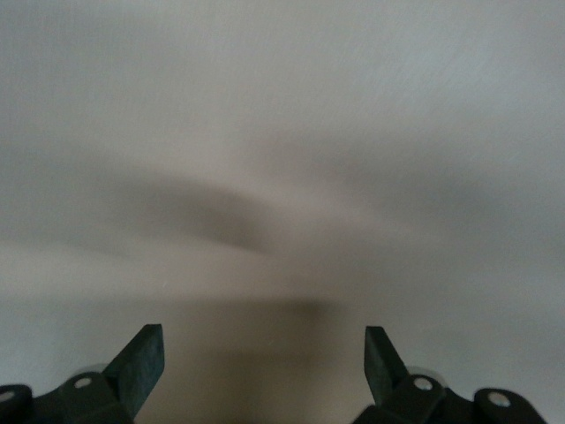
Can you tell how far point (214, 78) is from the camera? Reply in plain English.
Estimated at 0.191 m.

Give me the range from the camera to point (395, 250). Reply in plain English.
The depth is 0.250 m.

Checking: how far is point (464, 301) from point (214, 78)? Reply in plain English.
About 0.252 m, straight-line.

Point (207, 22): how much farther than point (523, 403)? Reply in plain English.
0.085 m behind.

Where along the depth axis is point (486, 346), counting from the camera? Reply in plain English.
Depth: 0.300 m.

